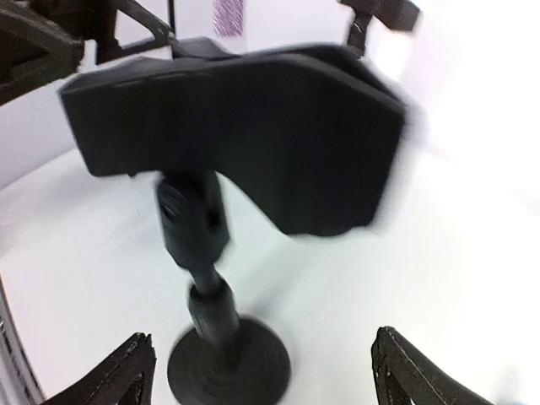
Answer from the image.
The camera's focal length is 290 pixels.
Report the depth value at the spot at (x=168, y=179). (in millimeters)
91
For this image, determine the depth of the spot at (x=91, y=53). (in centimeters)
43.4
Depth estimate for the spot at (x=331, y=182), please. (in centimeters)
7.1
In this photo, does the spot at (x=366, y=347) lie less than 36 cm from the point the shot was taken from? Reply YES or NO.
YES
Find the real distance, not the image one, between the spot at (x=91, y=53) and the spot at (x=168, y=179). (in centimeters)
53.0
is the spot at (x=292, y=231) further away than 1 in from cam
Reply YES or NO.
YES
